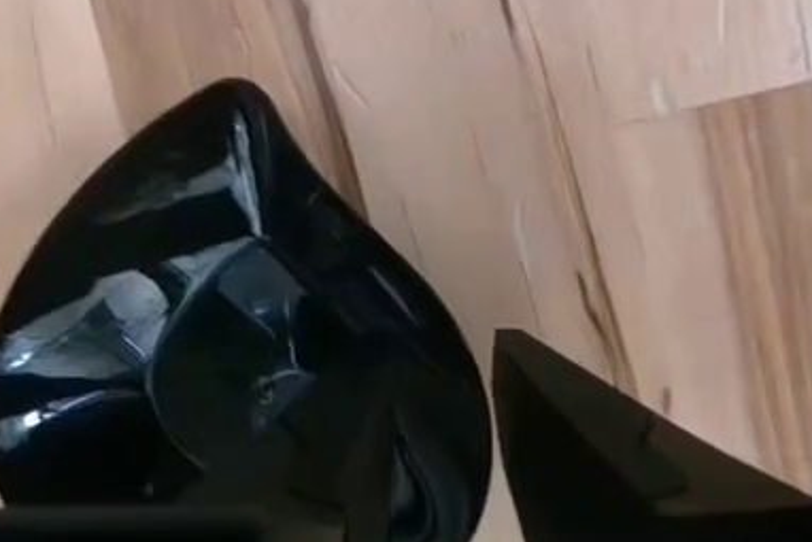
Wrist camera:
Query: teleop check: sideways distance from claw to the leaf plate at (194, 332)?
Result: left 4.1cm
